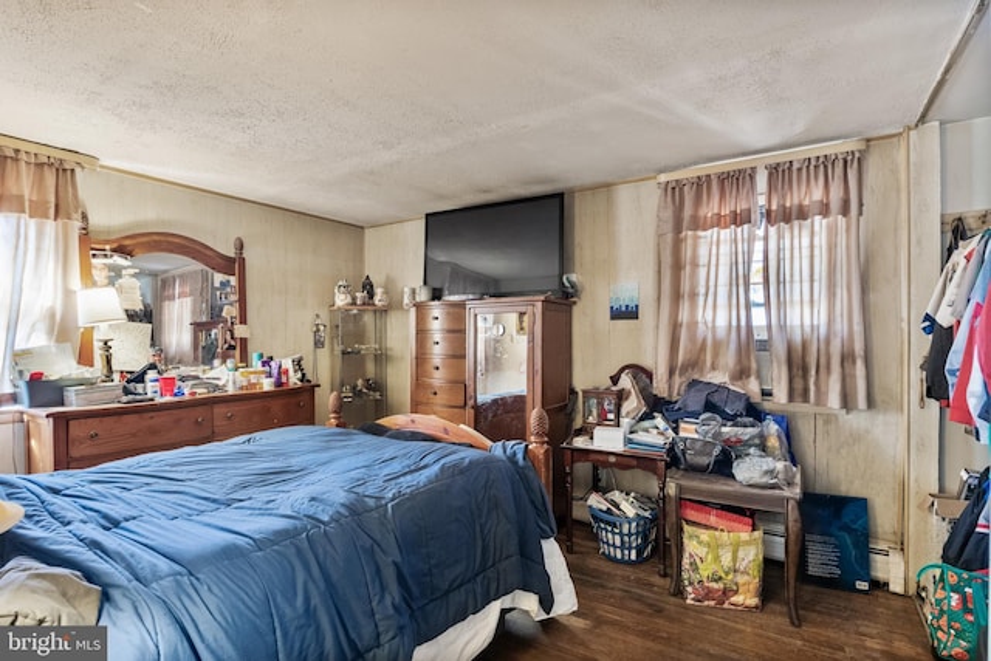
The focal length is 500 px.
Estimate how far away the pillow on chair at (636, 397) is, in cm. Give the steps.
Edges: (632, 370), (632, 419)
Actual size ≈ 31.7 cm
Apparent size = 419 - 370 = 49 px
Distance from the camera = focal length · actual size / apparent size = 500 · 31.7 / 49 = 323.5 cm
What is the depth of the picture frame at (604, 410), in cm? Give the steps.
Edges: (590, 388), (590, 432)
Actual size ≈ 28.8 cm
Apparent size = 432 - 388 = 44 px
Distance from the camera = focal length · actual size / apparent size = 500 · 28.8 / 44 = 327.3 cm
